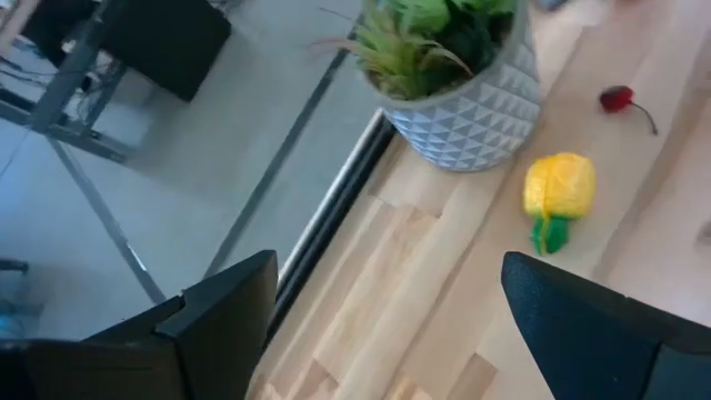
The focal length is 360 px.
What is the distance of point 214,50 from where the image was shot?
7.802ft

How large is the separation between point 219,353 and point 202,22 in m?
2.67

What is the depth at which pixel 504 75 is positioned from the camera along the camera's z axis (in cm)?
24.3

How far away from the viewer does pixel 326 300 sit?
15.22 inches

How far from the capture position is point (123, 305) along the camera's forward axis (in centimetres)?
204.4

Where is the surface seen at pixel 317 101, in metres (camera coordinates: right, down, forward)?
(-0.205, -0.503, 1.778)

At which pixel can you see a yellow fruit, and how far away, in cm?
[559,191], 26.8 cm

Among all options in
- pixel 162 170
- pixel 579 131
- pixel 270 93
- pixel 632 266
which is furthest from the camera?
pixel 162 170

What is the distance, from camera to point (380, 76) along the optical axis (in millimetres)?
288

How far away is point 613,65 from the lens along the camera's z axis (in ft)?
1.04

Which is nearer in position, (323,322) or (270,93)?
(323,322)

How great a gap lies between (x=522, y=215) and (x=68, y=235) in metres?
3.30

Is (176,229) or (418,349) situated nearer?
(418,349)

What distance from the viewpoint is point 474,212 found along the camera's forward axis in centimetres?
33.7

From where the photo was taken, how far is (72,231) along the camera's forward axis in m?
2.63

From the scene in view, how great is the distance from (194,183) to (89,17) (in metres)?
1.13

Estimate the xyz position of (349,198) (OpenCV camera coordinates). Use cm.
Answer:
(-1.0, -0.6, 40.6)

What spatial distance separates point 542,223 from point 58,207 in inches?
144.36
